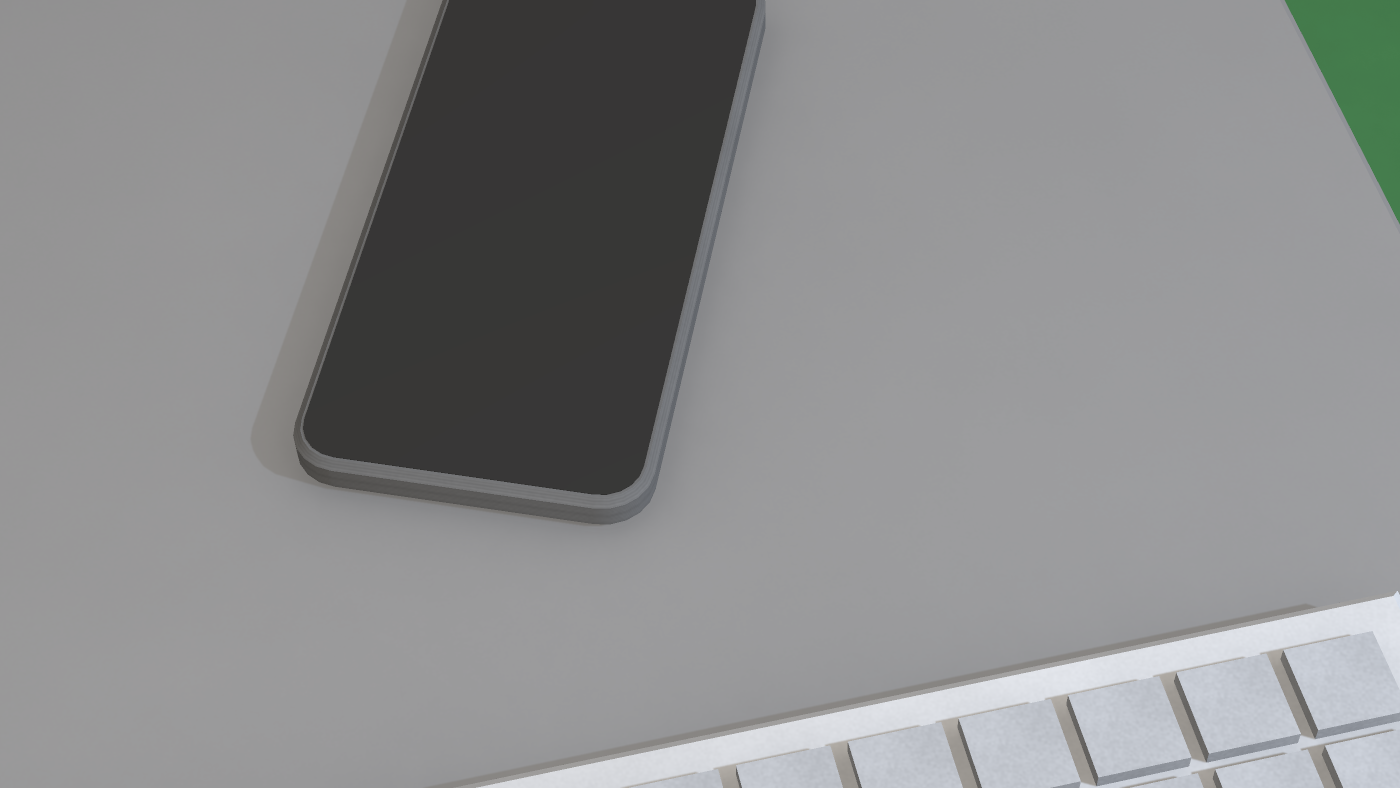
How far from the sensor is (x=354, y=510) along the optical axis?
477 millimetres

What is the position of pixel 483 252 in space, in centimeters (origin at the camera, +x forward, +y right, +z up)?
(50.4, -4.2, 2.8)

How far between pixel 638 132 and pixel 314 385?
0.088 metres

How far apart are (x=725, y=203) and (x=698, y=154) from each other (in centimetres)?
1.1

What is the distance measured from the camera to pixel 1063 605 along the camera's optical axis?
463mm

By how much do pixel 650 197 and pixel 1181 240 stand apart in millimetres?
106

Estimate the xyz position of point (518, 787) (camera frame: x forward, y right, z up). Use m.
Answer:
(0.426, -0.030, -0.065)

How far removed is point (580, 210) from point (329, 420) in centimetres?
6.8

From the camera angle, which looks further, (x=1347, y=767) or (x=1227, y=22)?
(x=1227, y=22)

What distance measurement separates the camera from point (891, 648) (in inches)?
18.01

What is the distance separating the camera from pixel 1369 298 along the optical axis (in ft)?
1.657

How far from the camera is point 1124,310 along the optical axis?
0.504m

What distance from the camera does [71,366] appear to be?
499mm

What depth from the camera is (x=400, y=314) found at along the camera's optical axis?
49.5 cm

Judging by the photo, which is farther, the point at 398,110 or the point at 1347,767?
the point at 398,110

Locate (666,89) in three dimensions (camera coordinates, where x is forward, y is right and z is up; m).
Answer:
(0.531, -0.007, 0.062)

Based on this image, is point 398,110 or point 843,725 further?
point 398,110

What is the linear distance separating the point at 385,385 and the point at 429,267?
30 mm

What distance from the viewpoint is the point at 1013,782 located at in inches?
16.60

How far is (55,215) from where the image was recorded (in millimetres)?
523

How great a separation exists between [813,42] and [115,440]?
0.558 ft
